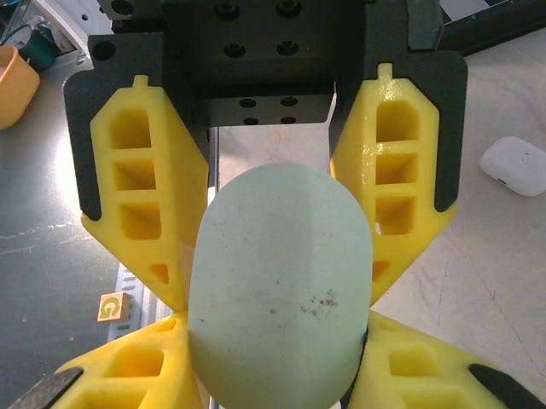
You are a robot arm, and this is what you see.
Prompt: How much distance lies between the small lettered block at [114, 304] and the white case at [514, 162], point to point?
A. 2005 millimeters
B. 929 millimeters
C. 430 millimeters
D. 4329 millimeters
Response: C

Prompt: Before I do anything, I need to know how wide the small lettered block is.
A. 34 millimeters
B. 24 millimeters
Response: A

